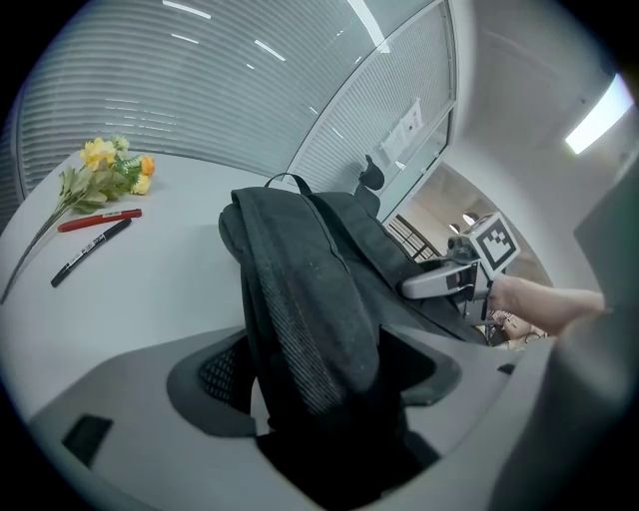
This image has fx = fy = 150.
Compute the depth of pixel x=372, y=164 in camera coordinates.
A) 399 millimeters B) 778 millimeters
B)
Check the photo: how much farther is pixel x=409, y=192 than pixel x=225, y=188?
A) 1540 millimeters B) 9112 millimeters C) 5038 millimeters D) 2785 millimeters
A)
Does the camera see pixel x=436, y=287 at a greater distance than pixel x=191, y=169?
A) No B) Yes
A)
